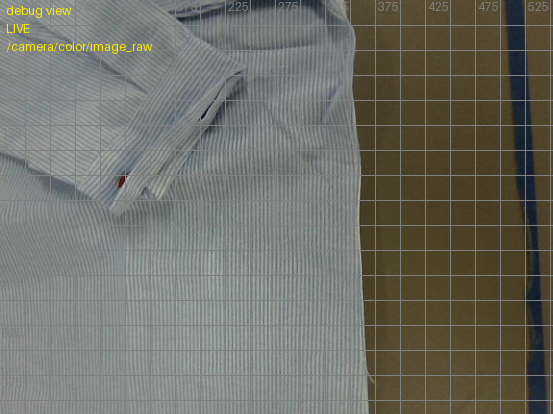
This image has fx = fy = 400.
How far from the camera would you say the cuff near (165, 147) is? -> About 0.236 metres
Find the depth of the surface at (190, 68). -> About 0.239 metres
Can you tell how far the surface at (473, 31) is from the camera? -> About 0.230 metres
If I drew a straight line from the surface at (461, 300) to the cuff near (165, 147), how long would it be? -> About 0.197 metres
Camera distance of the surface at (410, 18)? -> About 0.234 metres
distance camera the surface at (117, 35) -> About 0.249 metres
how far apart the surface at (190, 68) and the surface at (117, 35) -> About 0.054 metres
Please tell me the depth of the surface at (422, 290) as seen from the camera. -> About 0.239 metres
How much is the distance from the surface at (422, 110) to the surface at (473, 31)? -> About 0.053 metres
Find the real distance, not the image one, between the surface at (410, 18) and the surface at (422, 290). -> About 0.161 metres
